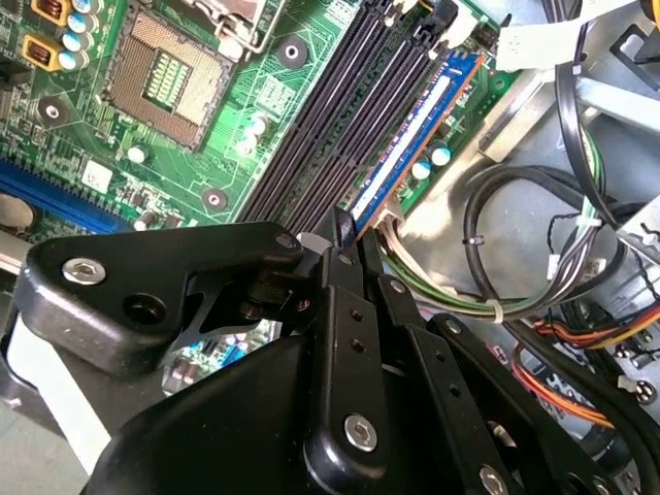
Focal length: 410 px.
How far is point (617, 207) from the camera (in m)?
0.178
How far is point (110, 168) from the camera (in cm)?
18.7
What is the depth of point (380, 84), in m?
0.159
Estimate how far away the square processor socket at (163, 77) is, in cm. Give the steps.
True span ≈ 4.1 cm
Edges: (139, 120), (187, 35)
Span in pixels = √((187 − 139)² + (120 − 35)²) = 98 px
Distance from the camera = focal length × true span ÷ span in pixels = 410 × 4.1 ÷ 98 = 17.2 cm
